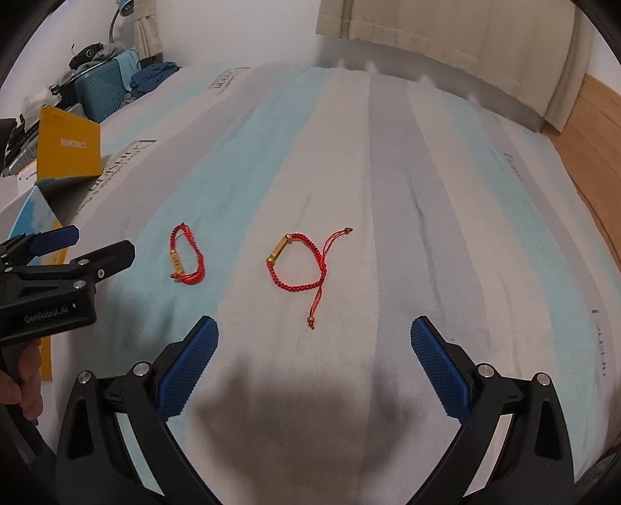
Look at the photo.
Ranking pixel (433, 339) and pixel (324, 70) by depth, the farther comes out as pixel (324, 70).
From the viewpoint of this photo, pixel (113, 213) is 0.26 m away.
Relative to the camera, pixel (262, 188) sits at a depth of 0.31 m.
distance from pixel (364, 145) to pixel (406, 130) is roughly 0.17 m
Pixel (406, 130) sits 0.50 m from the camera.
